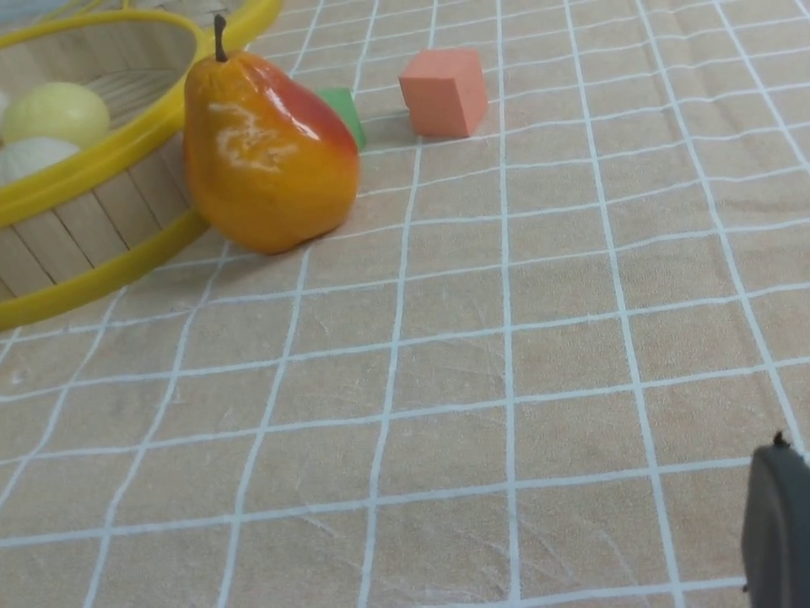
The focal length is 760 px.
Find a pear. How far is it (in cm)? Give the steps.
Location: (267, 160)
Endpoints: (201, 214), (305, 87)
Apparent span = √((305 − 201)² + (214 − 87)²) = 164 px
Actual span ≈ 7.8 cm
Distance from the camera = focal length × actual span / apparent span = 760 × 7.8 / 164 = 36.1 cm
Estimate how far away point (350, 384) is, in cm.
31.3
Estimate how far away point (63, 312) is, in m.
0.385
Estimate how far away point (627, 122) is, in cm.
42.7
